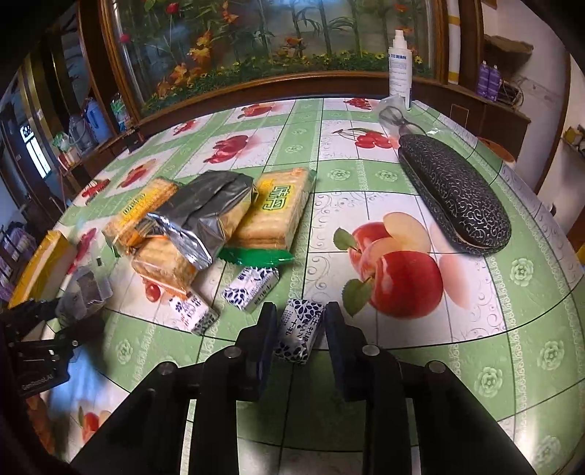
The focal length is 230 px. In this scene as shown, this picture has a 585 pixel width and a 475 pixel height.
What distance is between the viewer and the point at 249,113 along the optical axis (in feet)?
1.314

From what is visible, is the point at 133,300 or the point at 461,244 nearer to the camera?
the point at 461,244

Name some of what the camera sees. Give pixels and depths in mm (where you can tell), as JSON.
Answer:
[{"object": "fruit-print worktop", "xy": [402, 205], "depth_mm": 179}, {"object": "candy", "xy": [301, 331], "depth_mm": 116}, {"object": "aquarium", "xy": [256, 40]}]

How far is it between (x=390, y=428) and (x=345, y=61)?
1.274 metres

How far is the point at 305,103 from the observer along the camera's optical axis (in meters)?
0.394

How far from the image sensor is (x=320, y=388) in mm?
102

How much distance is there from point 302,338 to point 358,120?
1.101 feet

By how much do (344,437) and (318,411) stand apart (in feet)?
0.067

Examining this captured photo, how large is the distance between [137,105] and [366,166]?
1.563m

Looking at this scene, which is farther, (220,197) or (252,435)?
(220,197)

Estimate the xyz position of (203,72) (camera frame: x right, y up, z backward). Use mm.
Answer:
(-524, 982, -856)

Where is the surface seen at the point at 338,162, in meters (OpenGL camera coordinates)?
(0.043, 0.097, -0.230)

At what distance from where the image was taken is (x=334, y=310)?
114mm

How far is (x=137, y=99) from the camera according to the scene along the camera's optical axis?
904mm

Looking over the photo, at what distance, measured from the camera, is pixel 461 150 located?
0.658ft

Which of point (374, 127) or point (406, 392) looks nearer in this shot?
point (406, 392)

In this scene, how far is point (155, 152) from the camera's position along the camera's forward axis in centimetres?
38.4

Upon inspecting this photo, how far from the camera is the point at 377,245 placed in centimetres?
15.5
